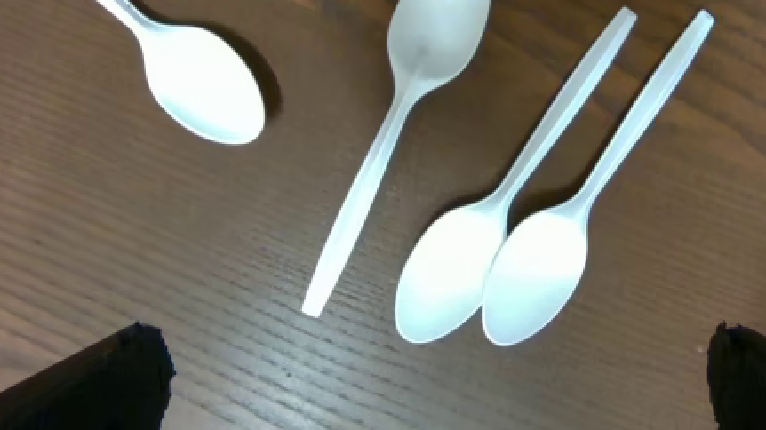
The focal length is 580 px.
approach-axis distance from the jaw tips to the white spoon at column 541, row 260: 0.12 m
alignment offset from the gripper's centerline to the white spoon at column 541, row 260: right 0.05 m and down 0.07 m
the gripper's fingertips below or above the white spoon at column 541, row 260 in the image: below
